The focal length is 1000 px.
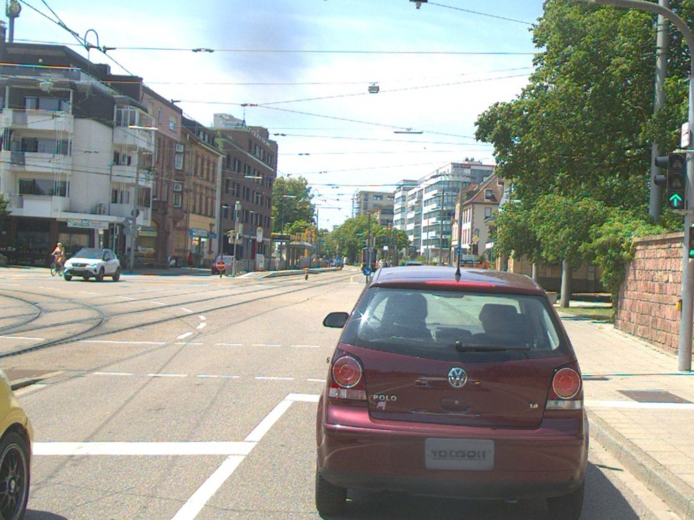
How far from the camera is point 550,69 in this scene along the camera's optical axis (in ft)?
86.9

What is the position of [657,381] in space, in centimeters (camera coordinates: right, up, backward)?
(421, -157, -1326)

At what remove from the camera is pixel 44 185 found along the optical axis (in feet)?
256

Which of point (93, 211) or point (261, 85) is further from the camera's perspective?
point (93, 211)

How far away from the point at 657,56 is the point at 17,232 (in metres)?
57.6

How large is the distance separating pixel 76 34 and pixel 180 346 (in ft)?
20.9

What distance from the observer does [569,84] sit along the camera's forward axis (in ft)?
78.4

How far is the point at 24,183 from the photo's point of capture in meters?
75.2

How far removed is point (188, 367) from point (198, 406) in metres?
3.83

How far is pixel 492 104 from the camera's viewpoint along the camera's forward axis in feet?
94.0

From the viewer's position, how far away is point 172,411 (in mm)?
9871

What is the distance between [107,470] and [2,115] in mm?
70202

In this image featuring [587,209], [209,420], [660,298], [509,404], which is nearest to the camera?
[509,404]

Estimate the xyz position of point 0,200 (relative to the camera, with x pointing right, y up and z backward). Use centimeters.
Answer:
(-2259, 371, -6820)

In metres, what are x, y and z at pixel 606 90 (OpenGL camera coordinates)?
(6.36, 3.97, -24.06)

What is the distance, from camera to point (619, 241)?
71.9 feet

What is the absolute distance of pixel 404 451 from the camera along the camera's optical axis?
541 cm

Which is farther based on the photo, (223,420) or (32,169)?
(32,169)

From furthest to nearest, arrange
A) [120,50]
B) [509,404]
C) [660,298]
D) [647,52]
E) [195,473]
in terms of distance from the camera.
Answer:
[647,52] → [120,50] → [660,298] → [195,473] → [509,404]

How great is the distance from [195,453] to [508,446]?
320 cm

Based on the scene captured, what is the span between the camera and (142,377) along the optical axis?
12.7 meters

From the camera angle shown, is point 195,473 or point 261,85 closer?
point 195,473

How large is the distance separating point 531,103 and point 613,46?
3.48 meters
